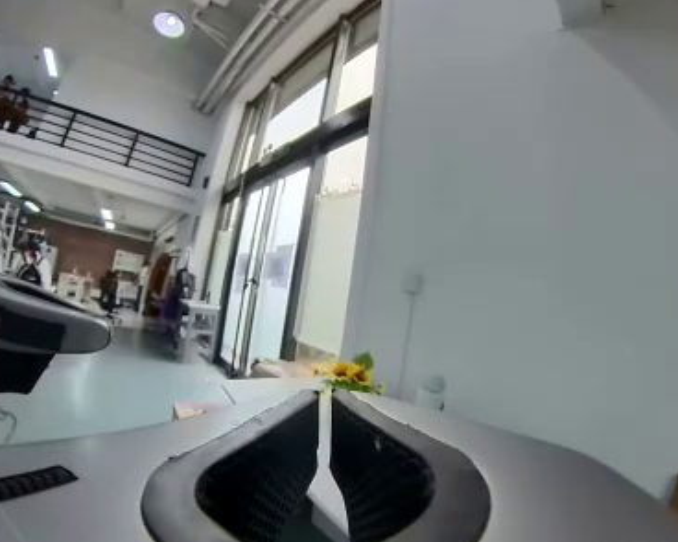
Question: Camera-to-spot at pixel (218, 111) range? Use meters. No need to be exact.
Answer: 5.5m

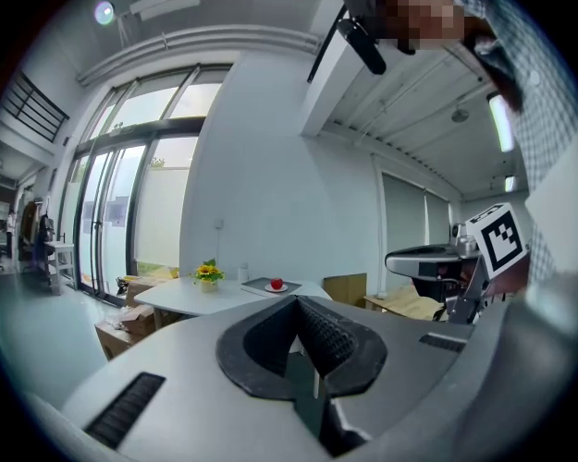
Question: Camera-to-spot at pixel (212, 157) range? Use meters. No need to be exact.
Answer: 1.3m

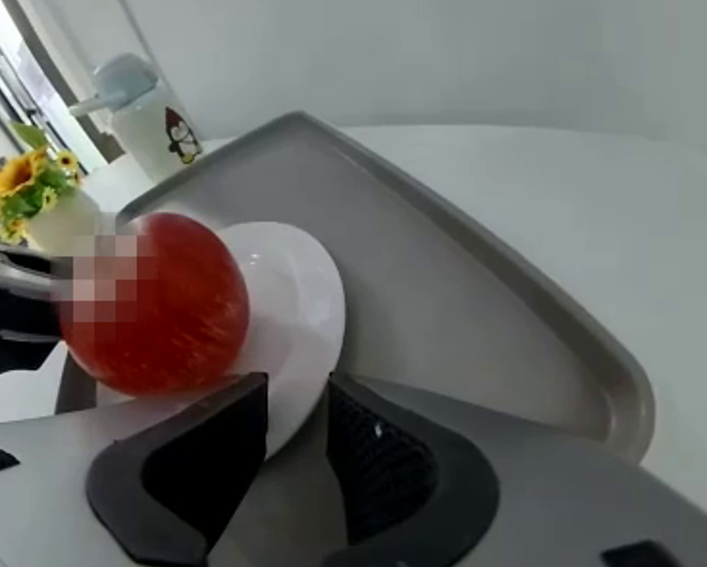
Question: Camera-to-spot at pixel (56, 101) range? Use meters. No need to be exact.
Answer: 1.0m

